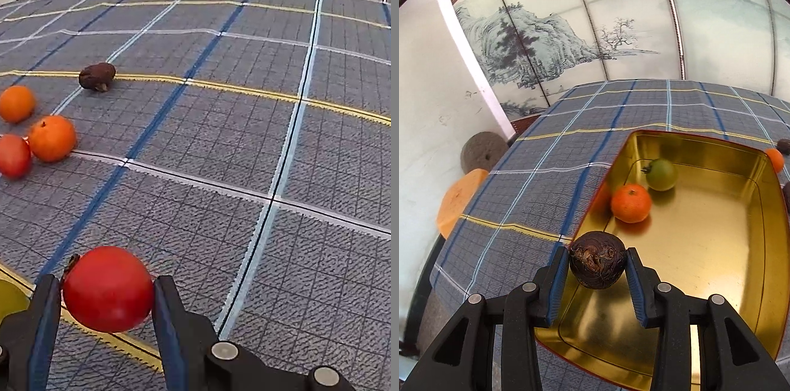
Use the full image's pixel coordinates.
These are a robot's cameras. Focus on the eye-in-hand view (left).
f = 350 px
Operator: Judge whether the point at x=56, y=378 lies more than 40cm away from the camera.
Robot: No.
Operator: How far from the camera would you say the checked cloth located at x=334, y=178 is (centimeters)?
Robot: 21.5cm.
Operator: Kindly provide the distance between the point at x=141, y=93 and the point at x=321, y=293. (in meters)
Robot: 0.222m.
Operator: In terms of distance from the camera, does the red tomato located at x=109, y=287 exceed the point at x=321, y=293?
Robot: No.
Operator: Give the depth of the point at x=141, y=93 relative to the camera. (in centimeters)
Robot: 29.8cm.
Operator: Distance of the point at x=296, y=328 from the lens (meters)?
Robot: 0.156m.
